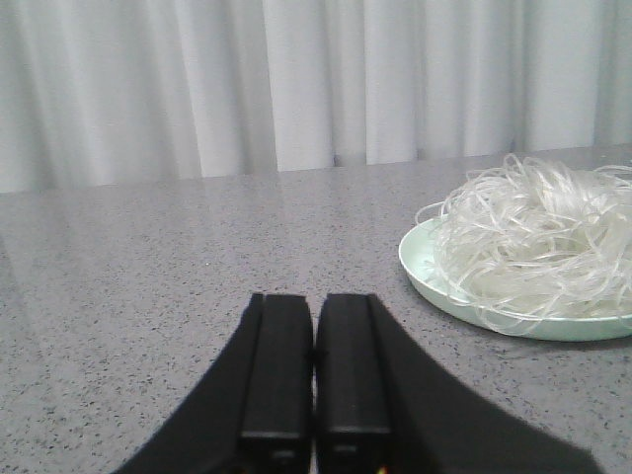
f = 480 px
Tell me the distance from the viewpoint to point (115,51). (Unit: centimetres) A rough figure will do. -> ~68 centimetres
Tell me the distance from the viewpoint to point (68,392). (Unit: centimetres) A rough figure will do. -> ~27 centimetres
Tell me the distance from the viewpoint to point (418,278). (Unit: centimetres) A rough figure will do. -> ~32 centimetres
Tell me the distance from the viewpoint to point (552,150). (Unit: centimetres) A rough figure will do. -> ~68 centimetres
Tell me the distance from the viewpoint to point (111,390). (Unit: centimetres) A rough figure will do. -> ~27 centimetres
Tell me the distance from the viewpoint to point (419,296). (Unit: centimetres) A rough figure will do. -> ~33 centimetres
